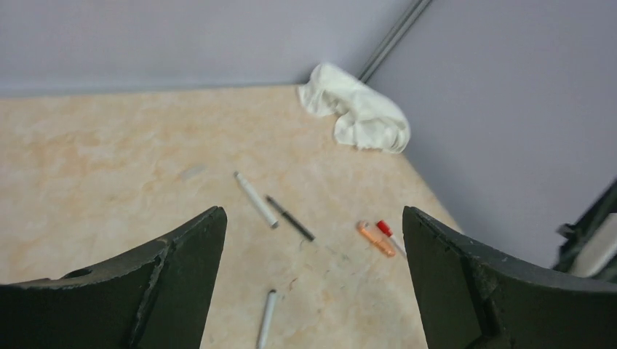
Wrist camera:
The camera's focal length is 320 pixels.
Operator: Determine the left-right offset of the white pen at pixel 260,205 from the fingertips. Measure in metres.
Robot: It's 0.084 meters left.
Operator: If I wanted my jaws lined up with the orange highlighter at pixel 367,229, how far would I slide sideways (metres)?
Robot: 0.098 meters right, roughly.
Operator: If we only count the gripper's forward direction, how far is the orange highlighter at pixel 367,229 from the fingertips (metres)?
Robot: 0.215 meters or so.
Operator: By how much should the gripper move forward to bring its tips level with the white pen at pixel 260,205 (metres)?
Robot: About 0.200 meters.
